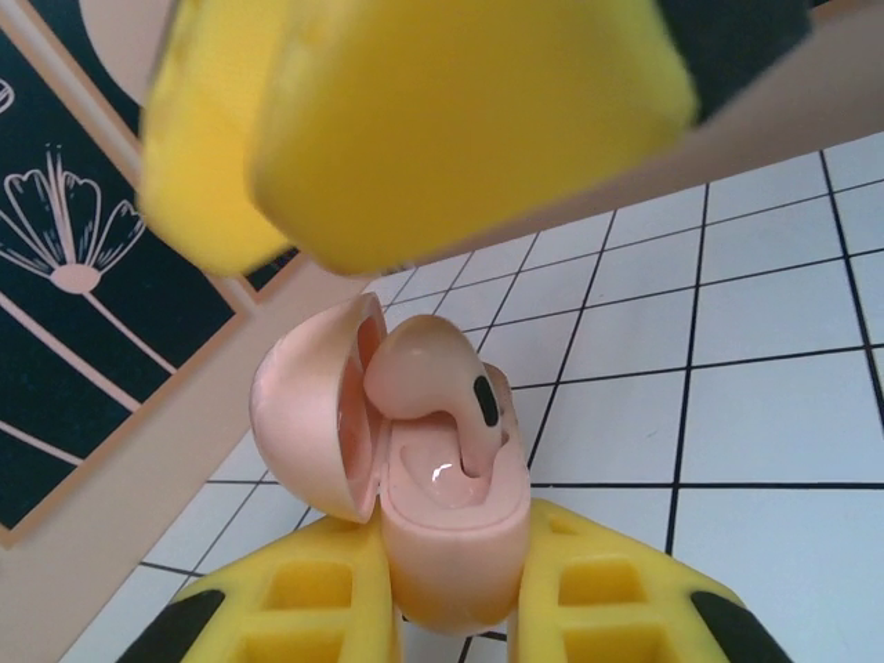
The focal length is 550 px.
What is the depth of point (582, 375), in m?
0.429
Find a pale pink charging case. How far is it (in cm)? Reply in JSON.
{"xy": [452, 528], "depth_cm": 6.5}
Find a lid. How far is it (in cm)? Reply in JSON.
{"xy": [318, 428], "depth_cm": 6.6}
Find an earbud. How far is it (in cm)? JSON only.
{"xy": [424, 372], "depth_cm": 7.6}
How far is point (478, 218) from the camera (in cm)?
5.3
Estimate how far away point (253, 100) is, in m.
0.077
